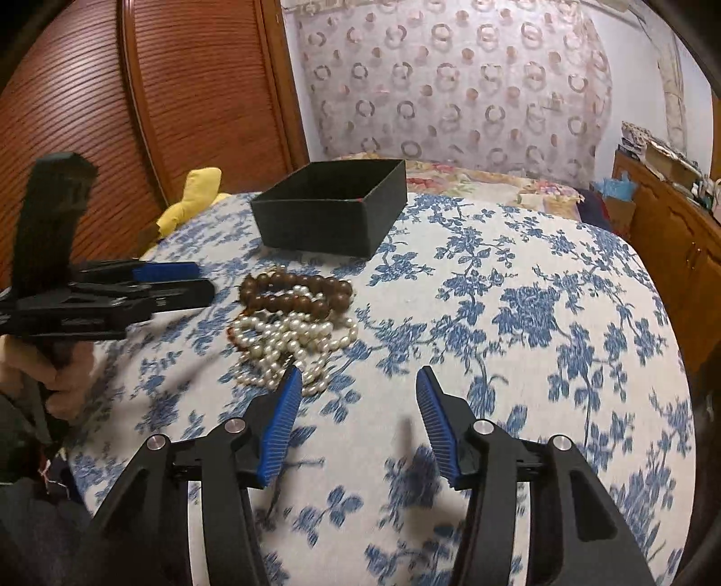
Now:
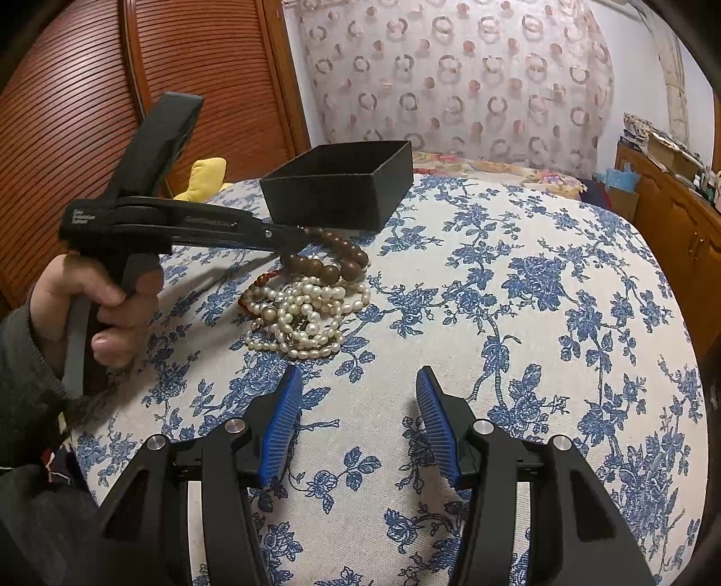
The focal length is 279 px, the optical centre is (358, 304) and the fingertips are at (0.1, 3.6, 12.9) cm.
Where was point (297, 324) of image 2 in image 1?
[283, 361]
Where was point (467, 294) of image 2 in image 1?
[456, 330]
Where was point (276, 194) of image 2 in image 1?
[267, 215]
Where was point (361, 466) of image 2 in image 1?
[344, 505]
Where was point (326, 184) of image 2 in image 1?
[317, 209]
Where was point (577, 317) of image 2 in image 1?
[569, 352]
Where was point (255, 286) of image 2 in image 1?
[243, 315]
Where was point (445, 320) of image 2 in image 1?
[432, 359]
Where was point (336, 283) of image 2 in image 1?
[324, 317]
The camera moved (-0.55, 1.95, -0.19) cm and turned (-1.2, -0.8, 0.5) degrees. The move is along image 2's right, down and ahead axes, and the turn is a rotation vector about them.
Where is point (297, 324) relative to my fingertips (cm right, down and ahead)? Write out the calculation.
In image 1: (283, 361)
Lens distortion: small
With the camera's turn undone = (283, 361) rotated by (1.2, 0.8, -0.5) degrees = (288, 355)
Shift in y = 355 - 324 = 31 px
Pixels from centre = 355 - 304 = 51 px
Depth = (focal length × move down - pixels from centre × move ahead) / shift = (279 × 1.95 - 51 × (-0.19)) / 31 = (544.05 - (-9.69)) / 31 = 553.74 / 31 = 17.9 cm
Right of the camera ≈ -4.1 cm
Down from the camera ≈ 1.3 cm
From the fingertips = (right, down, depth) - fingertips = (-4.1, 1.3, 17.9) - (0.1, 3.6, 12.9) = (-4.2, -2.3, 5.0) cm
If I closed now, would that point be between the fingertips? no
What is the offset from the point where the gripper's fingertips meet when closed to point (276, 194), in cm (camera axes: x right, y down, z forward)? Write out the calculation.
In image 1: (267, 215)
Lens distortion: too large to triangulate
Depth by eye ≈ 25.8 cm
Right of the camera ≈ -8.3 cm
Down from the camera ≈ -11.2 cm
From the fingertips = (right, down, depth) - fingertips = (-8.3, -11.2, 25.8) - (0.1, 3.6, 12.9) = (-8.4, -14.8, 12.9) cm
If I closed now, would that point be between the fingertips? no
